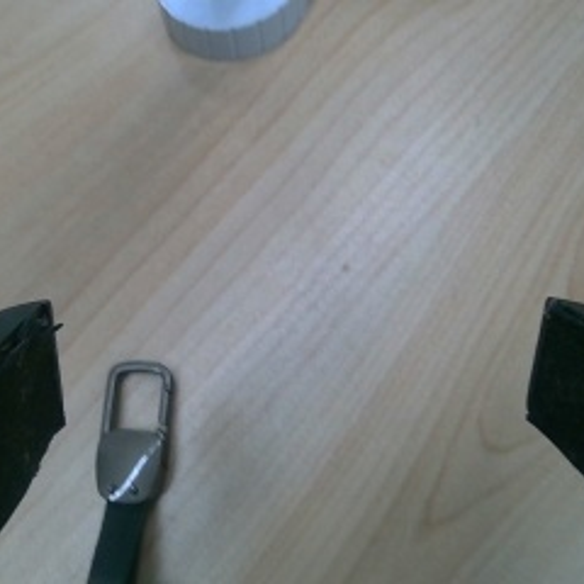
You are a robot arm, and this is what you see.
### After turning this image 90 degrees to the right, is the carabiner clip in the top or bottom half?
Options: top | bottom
top

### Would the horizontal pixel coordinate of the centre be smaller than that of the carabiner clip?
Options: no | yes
no

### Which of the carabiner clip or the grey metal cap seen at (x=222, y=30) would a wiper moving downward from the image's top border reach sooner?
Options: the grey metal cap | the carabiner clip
the grey metal cap

